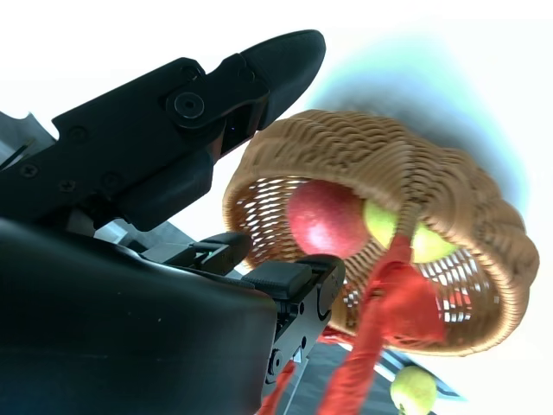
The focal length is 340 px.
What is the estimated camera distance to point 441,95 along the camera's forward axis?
198 mm

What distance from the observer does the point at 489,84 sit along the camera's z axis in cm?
18.2

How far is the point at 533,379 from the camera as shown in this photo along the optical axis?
36.5 centimetres

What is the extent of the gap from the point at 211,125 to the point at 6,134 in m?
3.145

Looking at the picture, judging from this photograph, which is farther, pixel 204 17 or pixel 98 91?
pixel 98 91

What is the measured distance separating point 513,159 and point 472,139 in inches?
1.07

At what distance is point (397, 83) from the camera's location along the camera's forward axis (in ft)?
0.674

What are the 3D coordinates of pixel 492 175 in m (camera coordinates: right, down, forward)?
(0.138, -0.023, 0.218)

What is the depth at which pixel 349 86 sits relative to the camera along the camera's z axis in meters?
0.221

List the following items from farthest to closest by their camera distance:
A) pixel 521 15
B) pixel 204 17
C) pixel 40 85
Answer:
pixel 40 85
pixel 204 17
pixel 521 15

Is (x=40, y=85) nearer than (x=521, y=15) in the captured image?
No

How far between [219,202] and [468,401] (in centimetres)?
45.6

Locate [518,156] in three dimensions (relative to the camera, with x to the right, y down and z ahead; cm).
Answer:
(14.4, -3.2, 20.2)

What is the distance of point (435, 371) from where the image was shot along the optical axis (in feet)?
1.534

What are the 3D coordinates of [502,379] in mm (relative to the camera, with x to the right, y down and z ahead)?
(264, 201, 398)

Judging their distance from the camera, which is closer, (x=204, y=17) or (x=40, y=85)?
(x=204, y=17)

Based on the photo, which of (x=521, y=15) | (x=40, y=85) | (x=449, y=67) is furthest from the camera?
(x=40, y=85)

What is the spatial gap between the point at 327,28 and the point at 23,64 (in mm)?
391

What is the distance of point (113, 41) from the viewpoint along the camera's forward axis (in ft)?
0.975

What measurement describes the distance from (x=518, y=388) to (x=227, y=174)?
0.416 m

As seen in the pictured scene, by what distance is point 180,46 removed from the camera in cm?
26.5

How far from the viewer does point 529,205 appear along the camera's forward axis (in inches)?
8.71

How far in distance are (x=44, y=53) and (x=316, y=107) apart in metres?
0.318
